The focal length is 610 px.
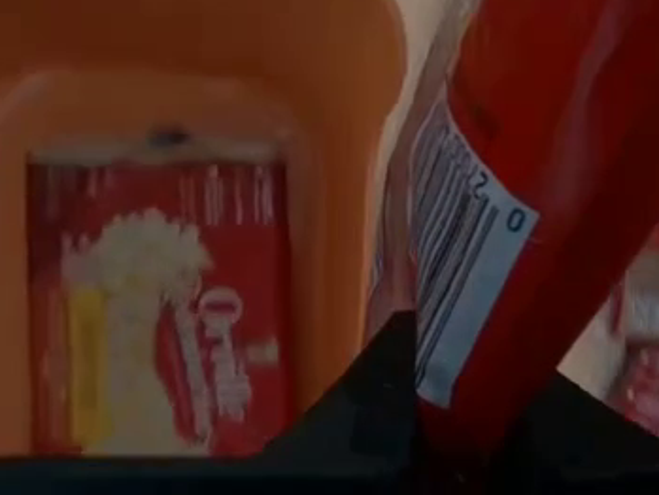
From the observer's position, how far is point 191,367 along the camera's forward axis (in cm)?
25.1

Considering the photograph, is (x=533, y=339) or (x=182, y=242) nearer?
(x=533, y=339)

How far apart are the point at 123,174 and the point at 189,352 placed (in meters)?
0.076

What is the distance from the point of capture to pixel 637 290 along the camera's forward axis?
0.264 metres

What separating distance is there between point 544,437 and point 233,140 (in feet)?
0.702

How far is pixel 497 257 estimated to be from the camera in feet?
0.202

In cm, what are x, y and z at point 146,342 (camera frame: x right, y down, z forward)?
(-7.2, 3.8, 25.1)

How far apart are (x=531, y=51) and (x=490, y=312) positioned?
0.027m

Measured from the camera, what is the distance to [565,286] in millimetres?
60

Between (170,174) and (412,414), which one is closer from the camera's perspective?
(412,414)

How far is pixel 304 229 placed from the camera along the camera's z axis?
0.259 meters

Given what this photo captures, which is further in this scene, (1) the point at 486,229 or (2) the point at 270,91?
(2) the point at 270,91

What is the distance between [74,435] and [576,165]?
24.3 cm

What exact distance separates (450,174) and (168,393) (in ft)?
0.665

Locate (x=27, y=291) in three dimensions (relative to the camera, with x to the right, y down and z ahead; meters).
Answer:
(-0.118, 0.017, 0.252)

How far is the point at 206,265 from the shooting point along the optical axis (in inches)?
9.96

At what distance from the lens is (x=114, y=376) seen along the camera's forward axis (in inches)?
9.83

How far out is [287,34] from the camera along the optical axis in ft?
0.712

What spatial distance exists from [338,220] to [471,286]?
194 millimetres

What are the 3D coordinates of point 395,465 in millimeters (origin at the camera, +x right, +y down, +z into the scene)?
(6, 21, 58)

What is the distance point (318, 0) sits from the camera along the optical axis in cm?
18.8
